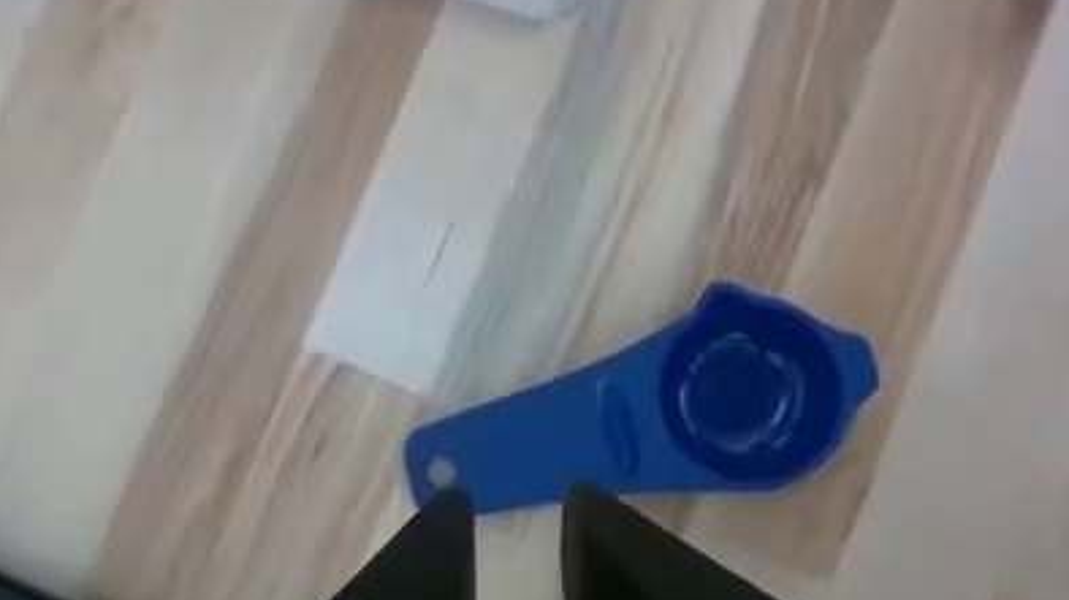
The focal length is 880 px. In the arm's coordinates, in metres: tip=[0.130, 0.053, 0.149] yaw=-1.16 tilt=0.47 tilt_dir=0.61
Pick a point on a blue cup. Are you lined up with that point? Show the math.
Blue cup: at (733, 397)
Spot straight below the gripper: (521, 495)
Error right in the picture ≈ 0.061 m
Error up in the picture ≈ 0.027 m
Picture right, in the arm's axes = (cos(yaw), sin(yaw)) = (cos(-1.16), sin(-1.16)) = (0.399, -0.917)
Picture up, in the arm's axes = (-sin(yaw), cos(yaw)) = (0.917, 0.399)
Move = error right * picture right + error up * picture up = 0.061 * (0.399, -0.917) + 0.027 * (0.917, 0.399) = (0.049, -0.045) m
Target = tip + move = (0.130, 0.053) + (0.049, -0.045) = (0.179, 0.008) m
Length of the move = sqrt(0.049^2 + (-0.045)^2) = 0.067 m
Lined up (within 0.02 m)? 0.067 >= 0.02, so no
